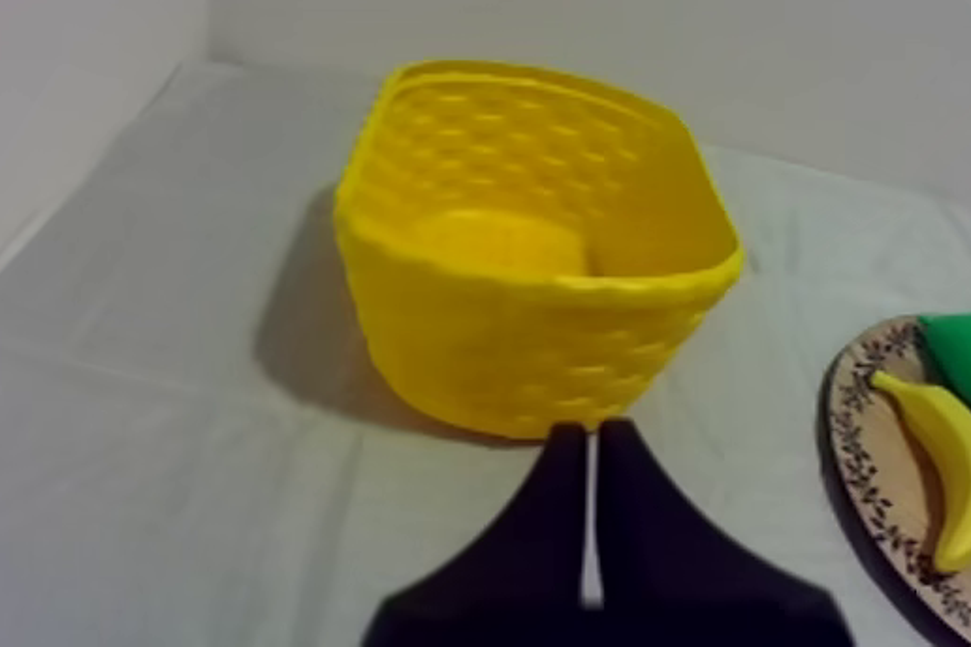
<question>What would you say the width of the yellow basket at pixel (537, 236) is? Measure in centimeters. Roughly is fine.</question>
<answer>~17 centimeters</answer>
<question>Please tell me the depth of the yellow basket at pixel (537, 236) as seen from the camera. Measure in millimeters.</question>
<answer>~509 millimeters</answer>
